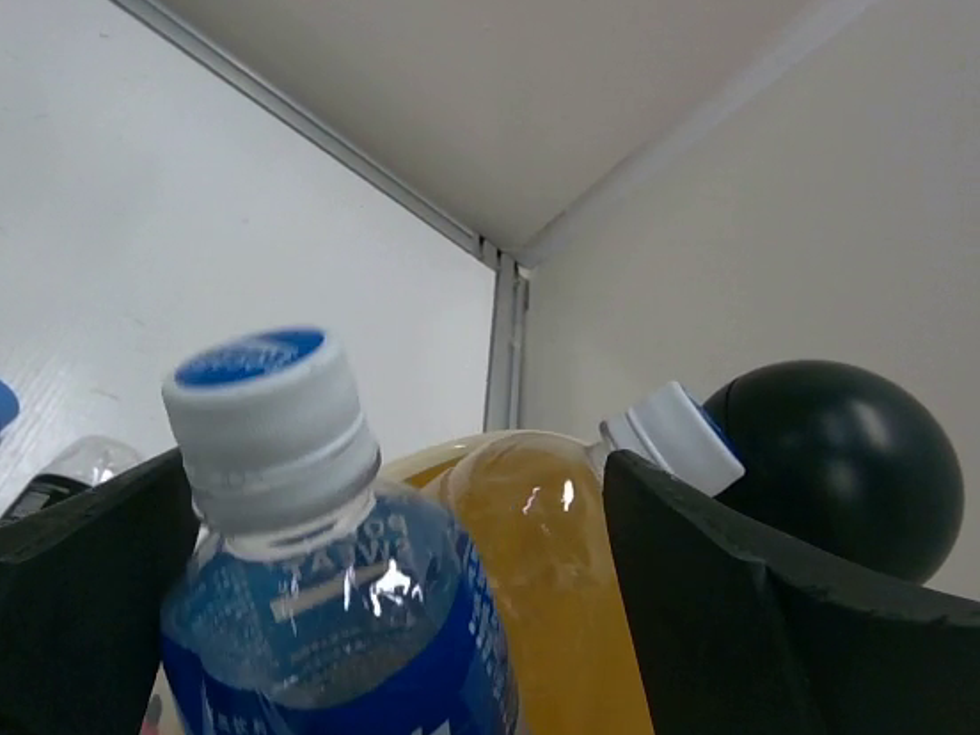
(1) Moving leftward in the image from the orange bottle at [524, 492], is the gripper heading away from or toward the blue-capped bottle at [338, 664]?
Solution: toward
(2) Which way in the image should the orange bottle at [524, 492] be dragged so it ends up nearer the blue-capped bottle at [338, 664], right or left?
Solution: left
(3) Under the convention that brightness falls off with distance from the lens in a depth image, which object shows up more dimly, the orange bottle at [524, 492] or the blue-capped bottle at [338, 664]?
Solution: the orange bottle
